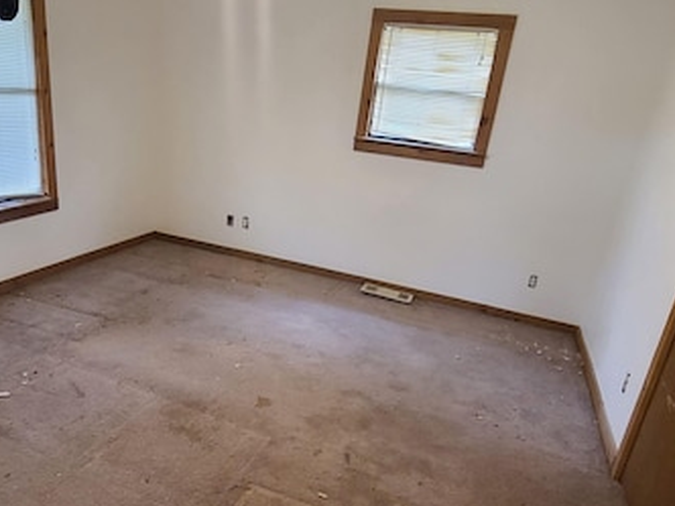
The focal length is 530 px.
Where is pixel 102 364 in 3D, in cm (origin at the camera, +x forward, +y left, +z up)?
(283, 132, -63)

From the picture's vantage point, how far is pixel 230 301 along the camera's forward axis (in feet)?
12.9

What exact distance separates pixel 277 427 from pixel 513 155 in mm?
2624

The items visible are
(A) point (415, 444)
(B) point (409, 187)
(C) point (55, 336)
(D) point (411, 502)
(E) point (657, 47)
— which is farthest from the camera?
(B) point (409, 187)

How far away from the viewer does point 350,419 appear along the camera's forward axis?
106 inches

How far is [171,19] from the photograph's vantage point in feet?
15.0

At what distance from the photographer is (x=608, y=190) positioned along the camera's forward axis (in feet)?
12.7

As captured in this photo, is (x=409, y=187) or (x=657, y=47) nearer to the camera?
(x=657, y=47)

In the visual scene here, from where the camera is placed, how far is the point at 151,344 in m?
3.13

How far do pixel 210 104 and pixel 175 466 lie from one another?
11.1ft

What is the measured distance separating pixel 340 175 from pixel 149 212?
1.88 metres

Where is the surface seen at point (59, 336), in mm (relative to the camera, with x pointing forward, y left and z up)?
(3070, 1696, -511)

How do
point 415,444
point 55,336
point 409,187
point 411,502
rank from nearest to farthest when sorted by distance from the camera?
point 411,502, point 415,444, point 55,336, point 409,187

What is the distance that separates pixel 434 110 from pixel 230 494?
3.11m

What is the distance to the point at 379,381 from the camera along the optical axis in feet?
10.2

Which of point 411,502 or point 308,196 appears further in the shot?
point 308,196

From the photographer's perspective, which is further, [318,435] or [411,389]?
[411,389]

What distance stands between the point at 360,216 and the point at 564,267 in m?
1.56

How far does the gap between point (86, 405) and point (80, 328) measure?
34.8 inches

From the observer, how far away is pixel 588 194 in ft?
12.9

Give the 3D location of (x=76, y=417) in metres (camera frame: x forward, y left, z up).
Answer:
(2.36, 1.24, -0.78)

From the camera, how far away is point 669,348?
7.55 ft

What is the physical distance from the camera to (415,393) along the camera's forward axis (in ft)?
9.97
